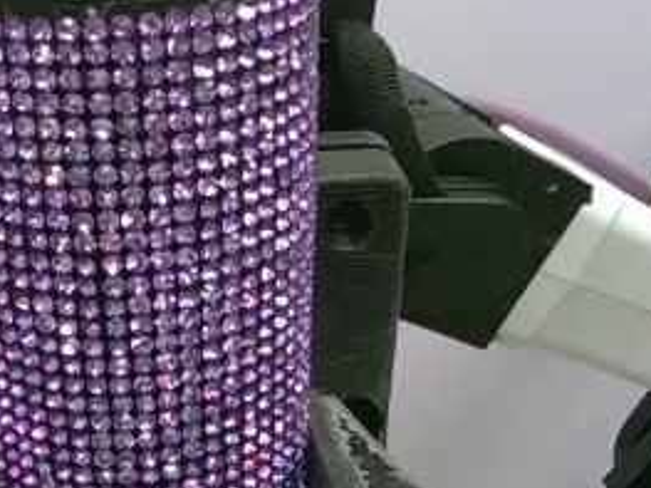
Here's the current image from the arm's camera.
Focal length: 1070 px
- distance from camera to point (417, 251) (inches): 11
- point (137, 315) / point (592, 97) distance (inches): 24
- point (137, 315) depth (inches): 4
